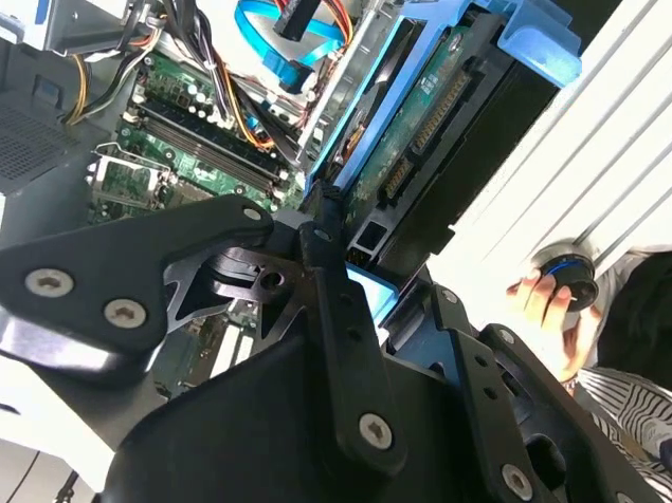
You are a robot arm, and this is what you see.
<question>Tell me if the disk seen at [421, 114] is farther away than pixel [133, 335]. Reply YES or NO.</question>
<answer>YES.</answer>
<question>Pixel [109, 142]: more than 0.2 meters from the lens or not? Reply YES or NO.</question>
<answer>YES.</answer>
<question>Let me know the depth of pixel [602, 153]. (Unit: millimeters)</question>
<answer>417 millimeters.</answer>
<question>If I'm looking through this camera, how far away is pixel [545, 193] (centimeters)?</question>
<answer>44.1 centimeters.</answer>
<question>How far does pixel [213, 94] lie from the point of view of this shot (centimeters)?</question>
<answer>37.1 centimeters.</answer>
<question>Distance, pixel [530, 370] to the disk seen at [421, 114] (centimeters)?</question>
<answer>7.3 centimeters.</answer>
